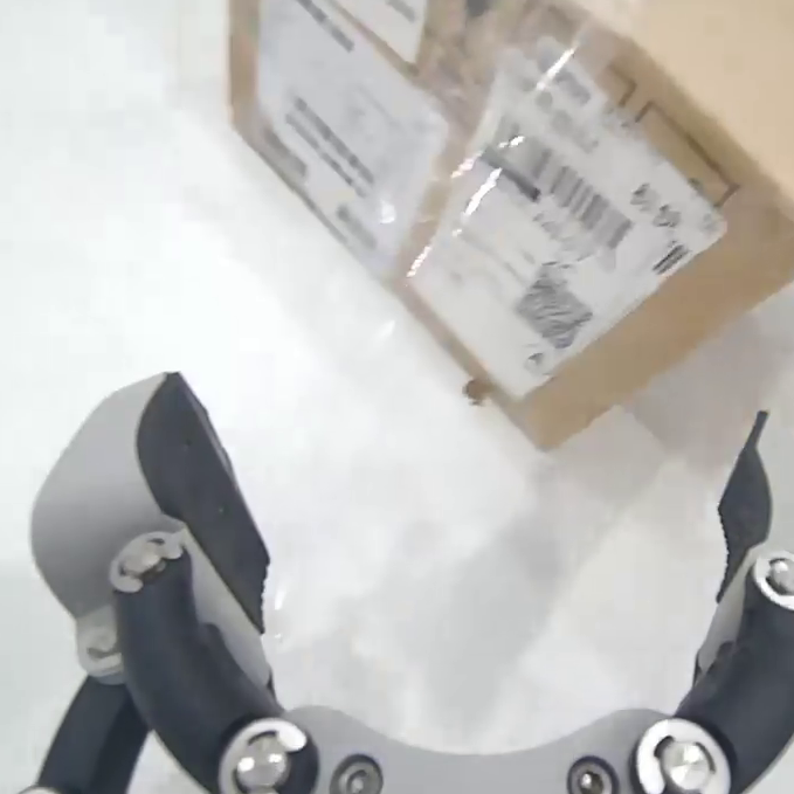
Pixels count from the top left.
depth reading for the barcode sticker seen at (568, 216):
0.18 meters
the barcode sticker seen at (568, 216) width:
0.08 meters
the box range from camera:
0.15 meters
